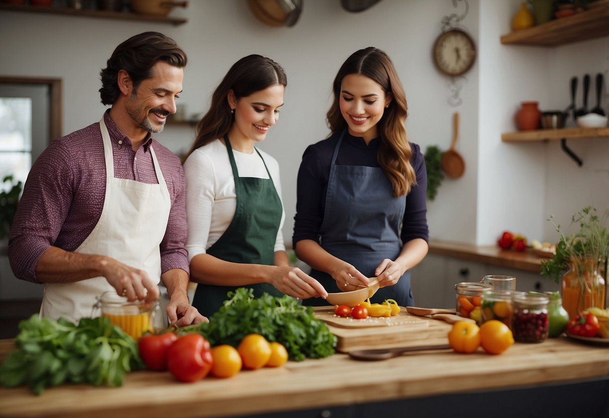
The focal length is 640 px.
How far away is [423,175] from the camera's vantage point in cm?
248

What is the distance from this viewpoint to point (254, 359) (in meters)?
1.37

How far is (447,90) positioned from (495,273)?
4.78ft

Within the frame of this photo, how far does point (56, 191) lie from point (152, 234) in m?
0.31

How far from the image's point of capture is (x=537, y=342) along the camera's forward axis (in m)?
1.66

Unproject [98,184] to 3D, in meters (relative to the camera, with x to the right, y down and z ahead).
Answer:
(-0.60, -0.07, 1.85)

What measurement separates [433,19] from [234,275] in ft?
10.4

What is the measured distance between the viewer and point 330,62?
471cm

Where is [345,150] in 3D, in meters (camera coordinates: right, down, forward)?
(0.16, -0.22, 2.46)

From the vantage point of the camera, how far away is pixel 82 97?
4.34 meters

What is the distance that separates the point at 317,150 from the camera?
96.6 inches

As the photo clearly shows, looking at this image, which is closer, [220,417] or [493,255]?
[220,417]

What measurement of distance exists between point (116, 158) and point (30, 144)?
2.88 metres

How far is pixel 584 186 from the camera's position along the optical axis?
4031mm

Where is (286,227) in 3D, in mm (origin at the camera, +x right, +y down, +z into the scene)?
(-128, 137, 4664)

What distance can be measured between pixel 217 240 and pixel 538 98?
2.95m

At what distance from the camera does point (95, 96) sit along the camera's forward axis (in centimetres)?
436

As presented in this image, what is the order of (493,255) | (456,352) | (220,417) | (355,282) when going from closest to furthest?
(220,417) → (456,352) → (355,282) → (493,255)

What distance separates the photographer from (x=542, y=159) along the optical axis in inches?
172

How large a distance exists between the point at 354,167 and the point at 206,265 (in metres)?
0.69

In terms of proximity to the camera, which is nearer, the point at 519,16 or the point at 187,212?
the point at 187,212

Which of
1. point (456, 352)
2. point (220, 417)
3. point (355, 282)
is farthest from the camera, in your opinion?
point (355, 282)

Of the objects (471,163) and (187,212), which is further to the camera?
(471,163)
